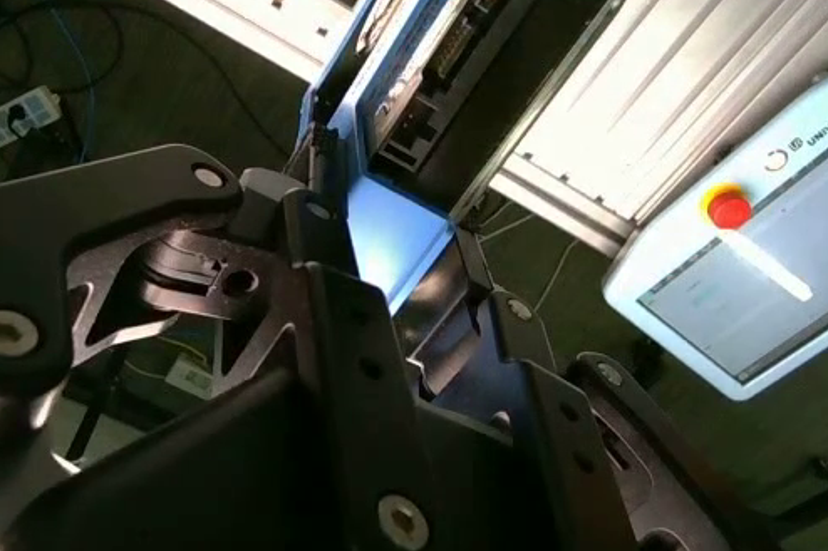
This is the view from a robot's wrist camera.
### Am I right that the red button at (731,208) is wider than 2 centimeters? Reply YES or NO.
YES

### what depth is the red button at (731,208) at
20 inches

